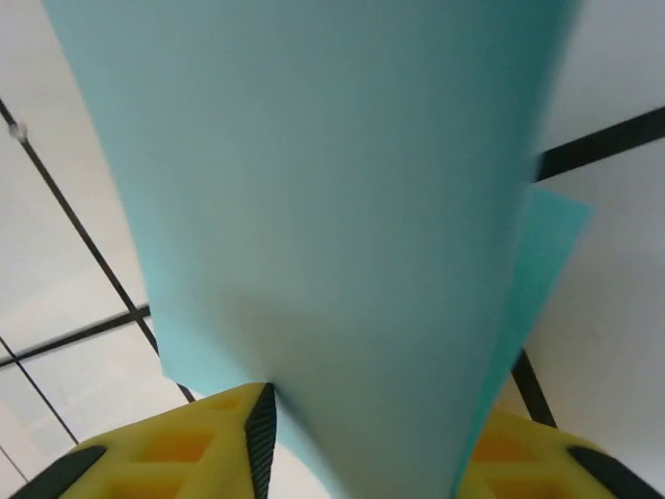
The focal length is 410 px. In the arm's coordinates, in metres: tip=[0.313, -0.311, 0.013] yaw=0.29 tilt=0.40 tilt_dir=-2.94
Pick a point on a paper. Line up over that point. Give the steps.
Paper: pixel (322, 165)
Spot straight below the gripper: (347, 382)
Offset right in the picture ≈ -0.005 m
Offset up in the picture ≈ 0.053 m
Picture right, in the arm's axes = (cos(yaw), sin(yaw)) = (cos(0.29), sin(0.29)) = (0.958, 0.286)
Picture up, in the arm's axes = (-sin(yaw), cos(yaw)) = (-0.286, 0.958)
Move = offset right × picture right + offset up × picture up = -0.005 × (0.958, 0.286) + 0.053 × (-0.286, 0.958) = (-0.020, 0.049) m
Target = tip + move = (0.313, -0.311) + (-0.020, 0.049) = (0.293, -0.262) m
Length of the move = √((-0.020)² + 0.049²) = 0.053 m
Lined up already (within 0.02 m)? 0.053 ≥ 0.02, so no
